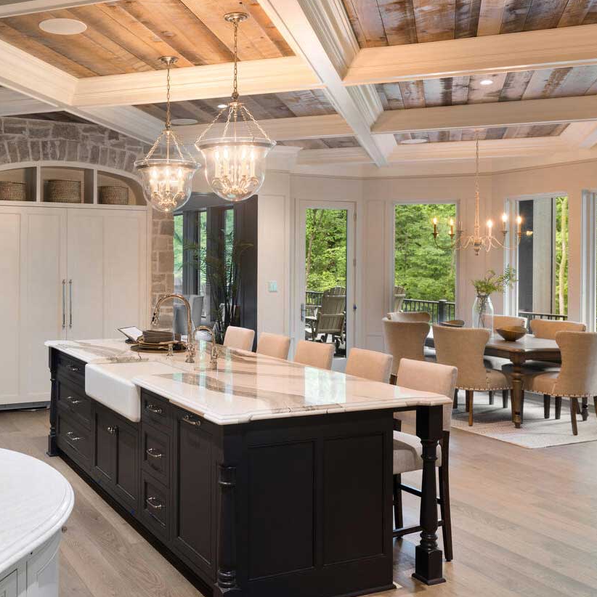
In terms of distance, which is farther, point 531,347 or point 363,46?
point 531,347

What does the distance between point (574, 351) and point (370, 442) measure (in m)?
3.47

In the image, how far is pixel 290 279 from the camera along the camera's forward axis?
849 cm

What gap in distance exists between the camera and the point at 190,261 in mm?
9021

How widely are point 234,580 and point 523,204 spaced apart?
660 cm

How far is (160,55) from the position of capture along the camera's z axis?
4523 mm

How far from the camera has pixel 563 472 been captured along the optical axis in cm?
488

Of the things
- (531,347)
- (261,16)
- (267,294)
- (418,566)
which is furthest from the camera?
(267,294)

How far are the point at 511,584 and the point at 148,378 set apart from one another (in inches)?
78.5

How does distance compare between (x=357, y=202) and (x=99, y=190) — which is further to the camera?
(x=357, y=202)

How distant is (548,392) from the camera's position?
238 inches

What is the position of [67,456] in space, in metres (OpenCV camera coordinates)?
(-1.69, 1.15, 5.05)

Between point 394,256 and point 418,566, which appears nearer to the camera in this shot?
point 418,566

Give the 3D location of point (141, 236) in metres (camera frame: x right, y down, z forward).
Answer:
(-1.66, -0.66, 7.24)

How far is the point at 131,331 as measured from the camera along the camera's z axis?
5.27 m

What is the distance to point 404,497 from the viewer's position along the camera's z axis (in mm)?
4306

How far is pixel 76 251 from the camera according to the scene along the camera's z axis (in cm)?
690

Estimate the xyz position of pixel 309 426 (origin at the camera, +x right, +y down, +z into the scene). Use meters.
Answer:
(0.05, 0.54, 2.91)

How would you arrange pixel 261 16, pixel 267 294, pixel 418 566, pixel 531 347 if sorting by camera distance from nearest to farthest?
pixel 418 566, pixel 261 16, pixel 531 347, pixel 267 294

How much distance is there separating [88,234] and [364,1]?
4315 mm

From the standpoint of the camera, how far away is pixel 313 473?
2926 mm

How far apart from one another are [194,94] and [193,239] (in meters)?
4.23

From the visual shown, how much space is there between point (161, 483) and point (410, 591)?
4.11 feet
